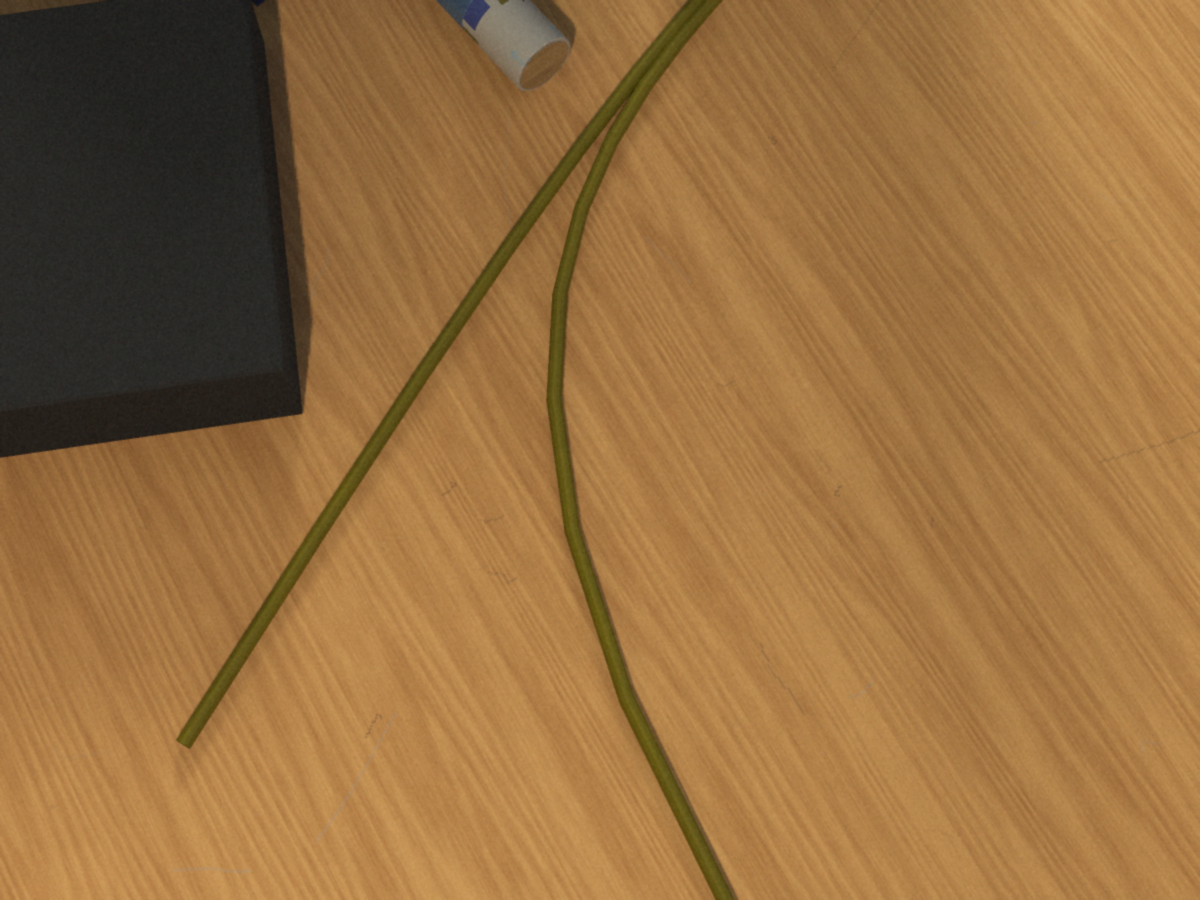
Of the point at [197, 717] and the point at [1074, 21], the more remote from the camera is the point at [1074, 21].
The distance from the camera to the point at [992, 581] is fifty-two centimetres.
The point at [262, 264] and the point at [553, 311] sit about nine centimetres from each other.
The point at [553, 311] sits fifty-four centimetres from the camera.
